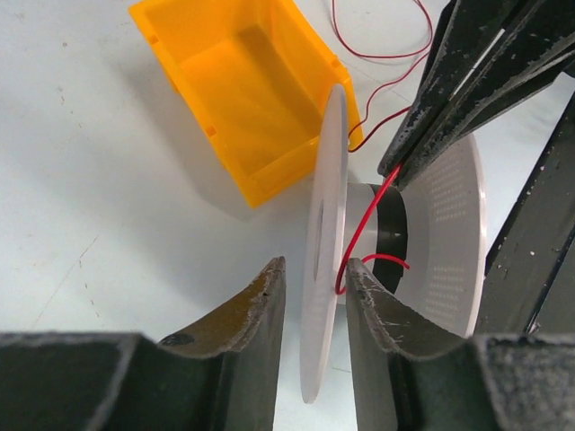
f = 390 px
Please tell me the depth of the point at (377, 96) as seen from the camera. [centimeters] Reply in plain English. The range from the camera to the point at (377, 96) is 38.7 cm.
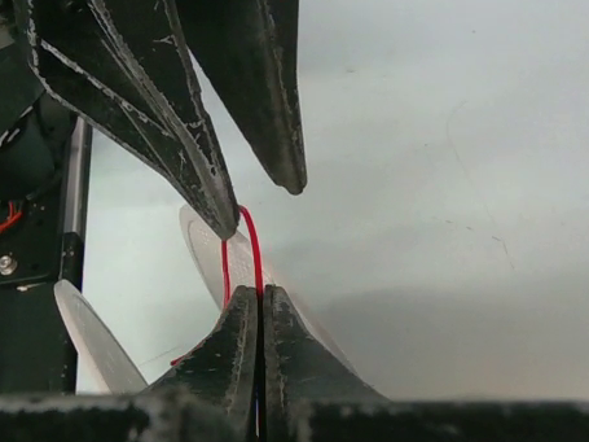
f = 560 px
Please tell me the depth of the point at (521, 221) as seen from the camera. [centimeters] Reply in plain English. The range from the camera to the point at (521, 221) is 41.9 cm.
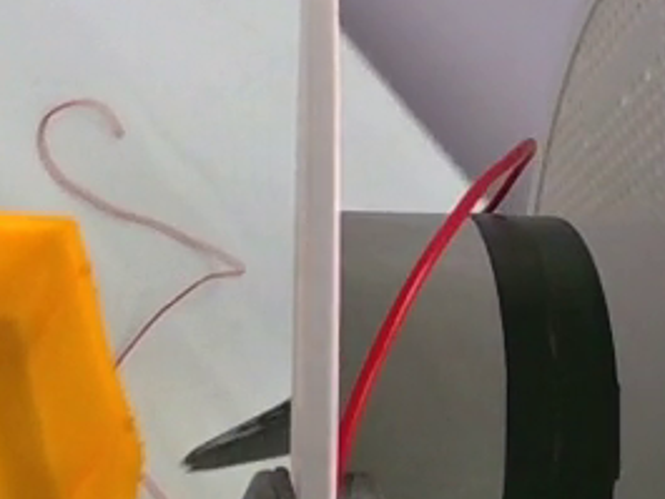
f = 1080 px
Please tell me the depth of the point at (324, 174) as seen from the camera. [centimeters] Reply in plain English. The range from the camera to the point at (324, 174) is 12.1 cm.
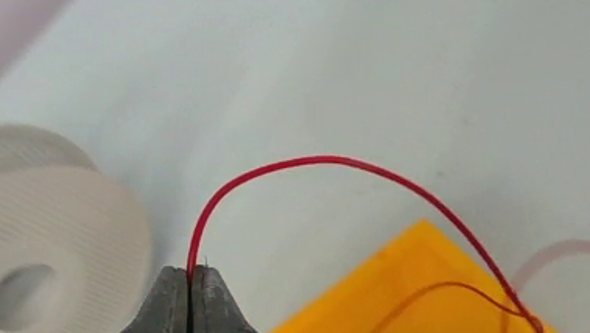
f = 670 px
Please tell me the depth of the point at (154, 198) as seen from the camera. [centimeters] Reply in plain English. The range from the camera to the point at (154, 198) is 58.1 cm.
